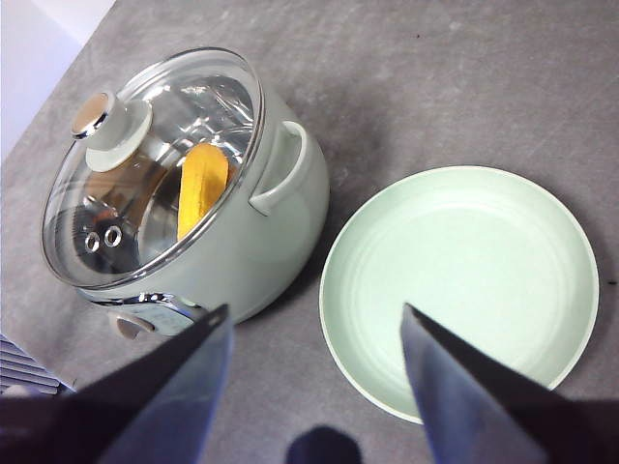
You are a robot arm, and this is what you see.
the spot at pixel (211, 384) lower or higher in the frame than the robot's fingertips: lower
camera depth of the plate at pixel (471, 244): 35.0 cm
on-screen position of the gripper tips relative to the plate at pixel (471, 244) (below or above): below
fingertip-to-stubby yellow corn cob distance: 31.2 cm
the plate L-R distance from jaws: 12.4 cm to the right
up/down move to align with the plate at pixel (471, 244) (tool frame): 6.4 cm down
